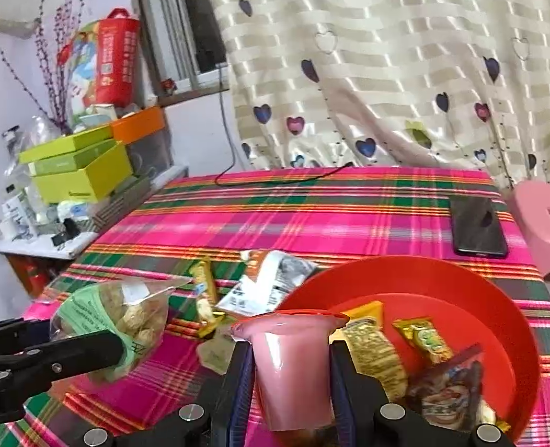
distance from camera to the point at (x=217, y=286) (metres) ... 0.393
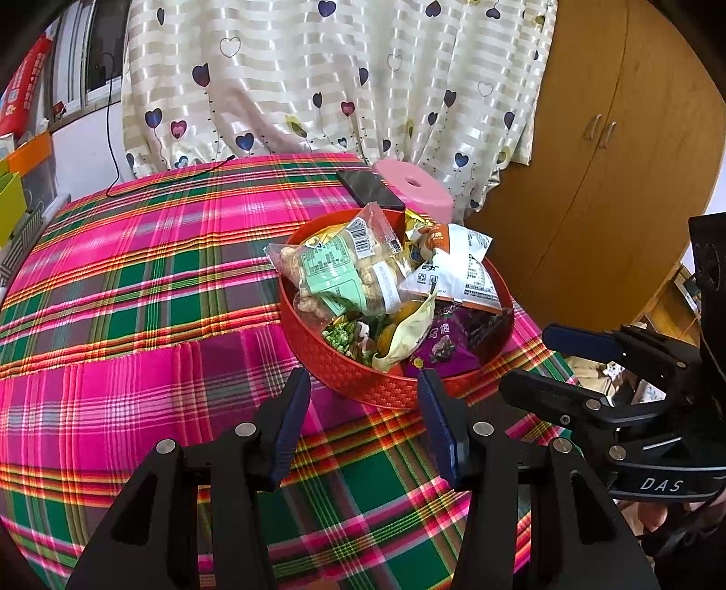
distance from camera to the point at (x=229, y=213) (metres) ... 0.359
